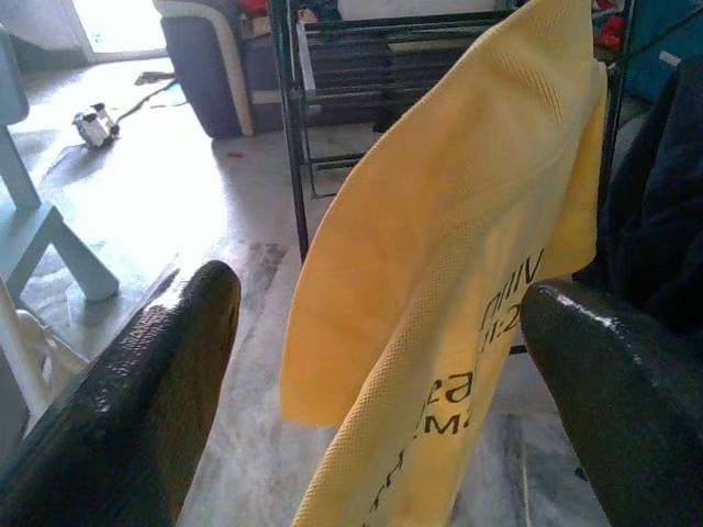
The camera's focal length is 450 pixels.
Given the spot at pixel x=286, y=475 and the spot at pixel x=657, y=231, the farther one from the lens is the spot at pixel x=286, y=475.
When the spot at pixel x=528, y=53 and the spot at pixel x=673, y=217 are compared by distance to the camera, the closer is the spot at pixel x=528, y=53.
Comparing how far the spot at pixel x=19, y=109 and the spot at pixel x=156, y=299 are from the camera, the nearer is the spot at pixel x=156, y=299.
The depth of the spot at pixel x=227, y=327 is 9.2 cm.
The Euclidean distance from the spot at pixel x=657, y=231 to the spot at pixel x=19, y=109 measures 95.3 cm.
